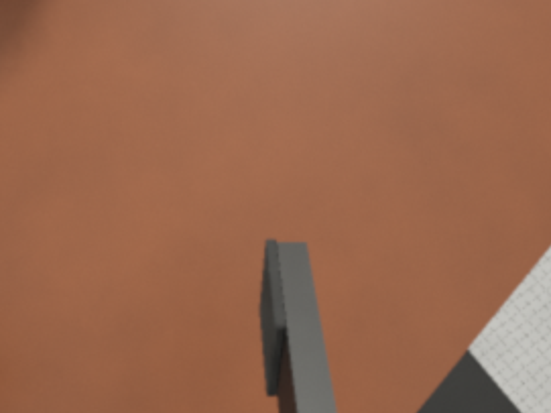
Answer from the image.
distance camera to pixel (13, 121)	226 mm
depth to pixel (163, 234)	222 mm
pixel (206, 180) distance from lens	225 mm
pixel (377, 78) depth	232 mm
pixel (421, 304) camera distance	222 mm
